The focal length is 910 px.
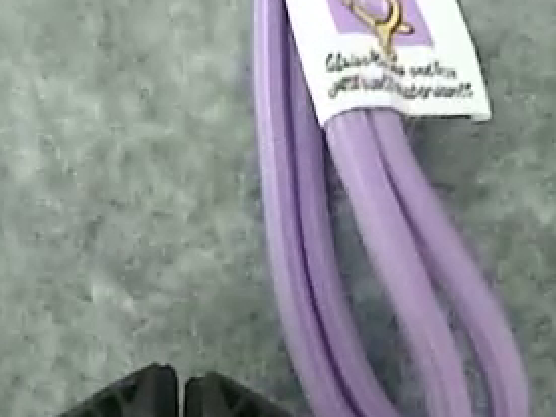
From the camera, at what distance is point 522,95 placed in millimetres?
141

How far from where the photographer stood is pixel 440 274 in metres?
0.12

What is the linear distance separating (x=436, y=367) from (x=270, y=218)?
0.03 metres

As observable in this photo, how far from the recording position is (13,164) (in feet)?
0.45

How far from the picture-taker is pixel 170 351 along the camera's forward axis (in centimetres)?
13.3

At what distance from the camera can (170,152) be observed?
13.7 cm

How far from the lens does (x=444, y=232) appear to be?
0.400 ft

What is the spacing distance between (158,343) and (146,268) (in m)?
0.01

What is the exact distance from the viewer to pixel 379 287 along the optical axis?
0.447 feet

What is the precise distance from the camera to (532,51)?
0.14 metres

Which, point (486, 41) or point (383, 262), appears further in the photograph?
point (486, 41)

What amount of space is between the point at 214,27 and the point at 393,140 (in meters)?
0.04

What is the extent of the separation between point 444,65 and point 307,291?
0.04 m

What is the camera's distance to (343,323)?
0.425ft

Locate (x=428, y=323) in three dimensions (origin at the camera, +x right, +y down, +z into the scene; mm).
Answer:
(19, 15, 118)

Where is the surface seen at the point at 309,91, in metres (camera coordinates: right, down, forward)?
(0.005, -0.017, 0.134)

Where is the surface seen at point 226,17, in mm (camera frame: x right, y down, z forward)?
(-8, -29, 141)

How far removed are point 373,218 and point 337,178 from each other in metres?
0.02
